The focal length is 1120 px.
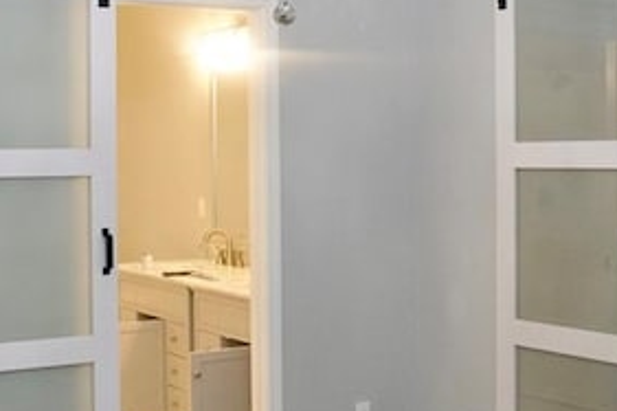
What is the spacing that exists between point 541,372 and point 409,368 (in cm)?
76

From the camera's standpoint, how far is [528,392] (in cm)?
412

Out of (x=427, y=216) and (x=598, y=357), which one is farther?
(x=427, y=216)

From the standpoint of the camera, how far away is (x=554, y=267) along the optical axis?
158 inches

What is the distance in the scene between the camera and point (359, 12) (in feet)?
14.8

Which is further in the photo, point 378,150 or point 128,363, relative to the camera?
point 128,363

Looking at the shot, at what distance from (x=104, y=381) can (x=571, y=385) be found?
1656 millimetres

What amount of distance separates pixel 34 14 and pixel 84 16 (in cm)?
17

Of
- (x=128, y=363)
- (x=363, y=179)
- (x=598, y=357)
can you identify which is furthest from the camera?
(x=128, y=363)

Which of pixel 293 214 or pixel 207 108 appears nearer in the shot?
pixel 293 214

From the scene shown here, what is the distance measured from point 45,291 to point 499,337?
1671 mm

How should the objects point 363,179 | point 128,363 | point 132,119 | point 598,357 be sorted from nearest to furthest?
point 598,357
point 363,179
point 128,363
point 132,119

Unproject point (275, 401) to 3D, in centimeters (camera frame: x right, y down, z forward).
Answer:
(-13, 76, 438)

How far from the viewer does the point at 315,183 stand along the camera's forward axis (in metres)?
4.44

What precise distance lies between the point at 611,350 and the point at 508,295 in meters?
0.48

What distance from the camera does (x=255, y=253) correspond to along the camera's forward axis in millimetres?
4393

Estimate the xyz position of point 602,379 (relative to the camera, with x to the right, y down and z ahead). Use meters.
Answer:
(1.02, 0.60, 3.85)

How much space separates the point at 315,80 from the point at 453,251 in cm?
89

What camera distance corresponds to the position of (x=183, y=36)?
20.5 ft

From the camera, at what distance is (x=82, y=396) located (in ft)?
13.1

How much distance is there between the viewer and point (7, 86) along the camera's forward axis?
382cm

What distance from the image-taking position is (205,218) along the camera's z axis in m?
6.19

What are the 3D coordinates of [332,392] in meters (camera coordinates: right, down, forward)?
(0.10, 0.75, 4.52)
